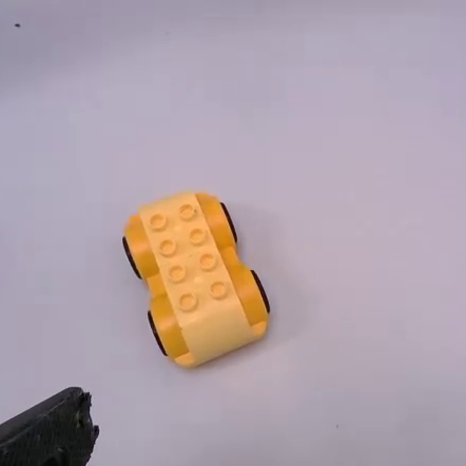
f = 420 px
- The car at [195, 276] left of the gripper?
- Yes.
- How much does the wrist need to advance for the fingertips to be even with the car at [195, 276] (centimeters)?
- 11.0 centimeters.
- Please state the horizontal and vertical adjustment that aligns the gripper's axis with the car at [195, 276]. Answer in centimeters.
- Left: 4.8 centimeters, down: 2.5 centimeters.
